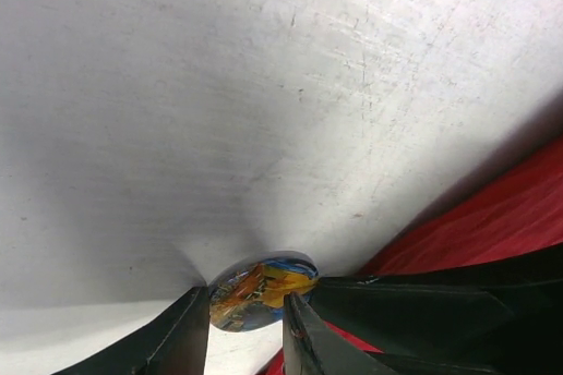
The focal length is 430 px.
* **depth reading for the red cloth near (552, 198):** 7.4 inches
* **lateral move to align with the red cloth near (552, 198):** 5.3 inches to the right
